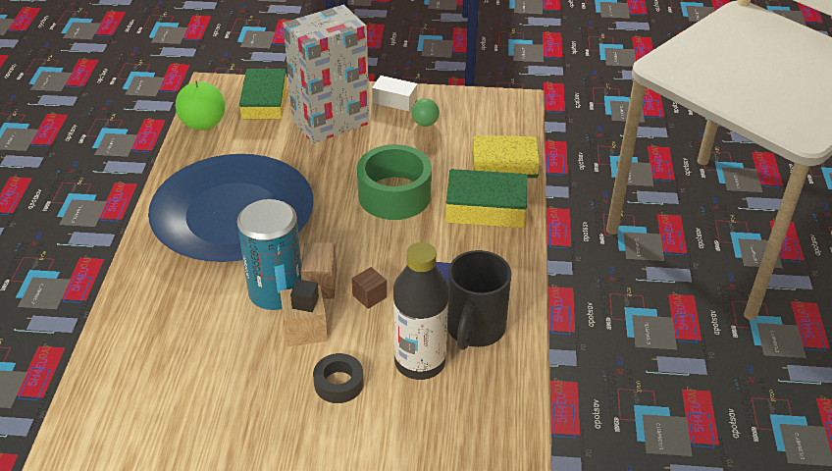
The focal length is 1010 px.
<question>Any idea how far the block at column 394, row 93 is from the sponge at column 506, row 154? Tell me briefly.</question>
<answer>Just about 0.21 metres.</answer>
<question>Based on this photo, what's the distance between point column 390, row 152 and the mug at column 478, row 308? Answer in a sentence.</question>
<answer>The distance is about 0.32 metres.</answer>
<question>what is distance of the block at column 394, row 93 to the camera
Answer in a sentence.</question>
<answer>It's roughly 1.46 metres from the lens.</answer>
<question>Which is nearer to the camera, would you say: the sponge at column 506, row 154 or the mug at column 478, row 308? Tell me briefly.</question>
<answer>Looks like the mug.</answer>
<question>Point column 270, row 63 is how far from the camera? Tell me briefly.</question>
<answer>Approximately 2.92 metres.</answer>
